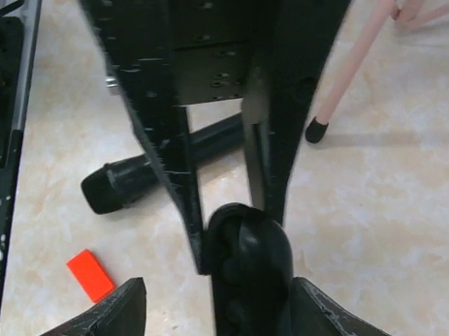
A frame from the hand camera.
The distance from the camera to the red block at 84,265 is 16.4 inches.
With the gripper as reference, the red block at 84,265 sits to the left.
